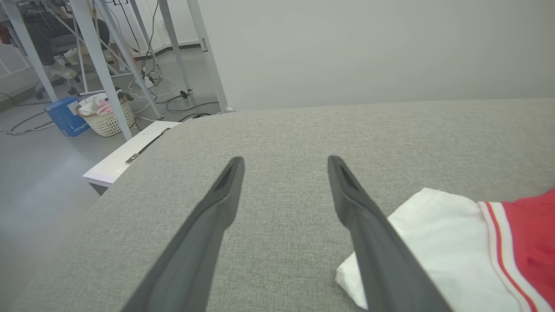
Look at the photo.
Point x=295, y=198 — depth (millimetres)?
Approximately 221 millimetres
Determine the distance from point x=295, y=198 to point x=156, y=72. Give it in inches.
Approximately 90.7 inches
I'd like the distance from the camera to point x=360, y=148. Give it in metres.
Approximately 0.269 metres
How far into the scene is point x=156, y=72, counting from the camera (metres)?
Approximately 2.029 metres
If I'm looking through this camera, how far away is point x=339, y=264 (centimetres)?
Approximately 16.8 centimetres
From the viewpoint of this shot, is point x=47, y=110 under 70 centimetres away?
No
